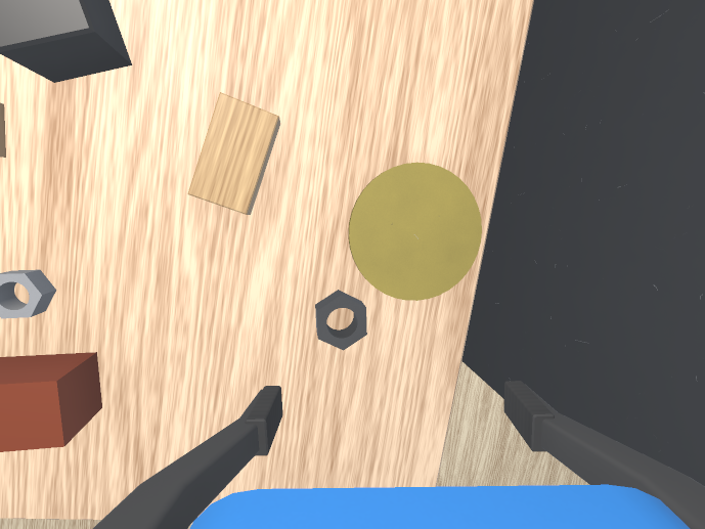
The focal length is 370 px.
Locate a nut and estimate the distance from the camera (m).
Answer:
(347, 333), 0.246 m

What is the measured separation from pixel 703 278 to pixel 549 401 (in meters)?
0.234

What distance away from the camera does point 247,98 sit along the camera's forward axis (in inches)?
8.86

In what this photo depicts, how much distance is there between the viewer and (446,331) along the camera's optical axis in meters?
0.268

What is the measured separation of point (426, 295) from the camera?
257 mm

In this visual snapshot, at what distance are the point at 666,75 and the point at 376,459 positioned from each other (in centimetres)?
47.3

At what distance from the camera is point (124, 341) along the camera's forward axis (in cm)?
23.4

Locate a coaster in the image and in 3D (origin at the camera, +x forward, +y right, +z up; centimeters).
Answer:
(414, 231), at (24.9, 4.2, 2.2)

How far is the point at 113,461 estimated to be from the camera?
0.244 metres

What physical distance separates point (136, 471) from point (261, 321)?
13.1cm

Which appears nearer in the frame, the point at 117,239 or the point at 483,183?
the point at 117,239

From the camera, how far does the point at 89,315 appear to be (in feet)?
0.751

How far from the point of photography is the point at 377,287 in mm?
251

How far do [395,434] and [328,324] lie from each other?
0.325 ft

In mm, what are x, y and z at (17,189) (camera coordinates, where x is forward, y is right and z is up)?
(213, -194, 43)

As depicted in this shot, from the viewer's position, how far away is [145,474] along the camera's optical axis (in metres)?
0.249

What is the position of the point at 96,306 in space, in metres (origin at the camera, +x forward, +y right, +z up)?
(0.229, -0.159, -0.026)

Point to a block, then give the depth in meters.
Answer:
(234,155), 0.209 meters

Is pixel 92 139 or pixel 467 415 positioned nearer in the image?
pixel 92 139

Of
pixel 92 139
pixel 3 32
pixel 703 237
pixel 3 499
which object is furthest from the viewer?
pixel 703 237
